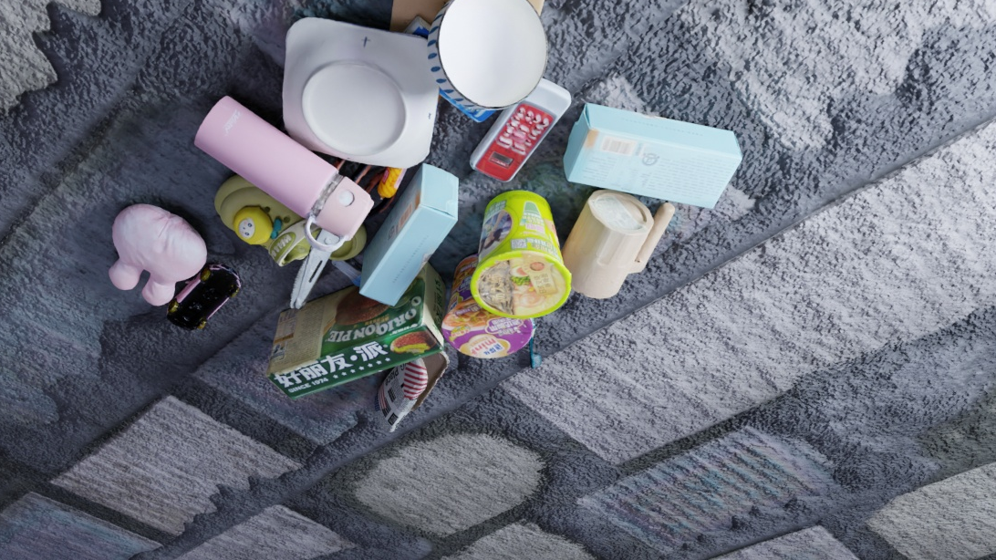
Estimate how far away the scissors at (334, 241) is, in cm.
97.9
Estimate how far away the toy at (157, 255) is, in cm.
106.2
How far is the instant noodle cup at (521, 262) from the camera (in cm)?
96.8
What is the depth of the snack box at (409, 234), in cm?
100.0
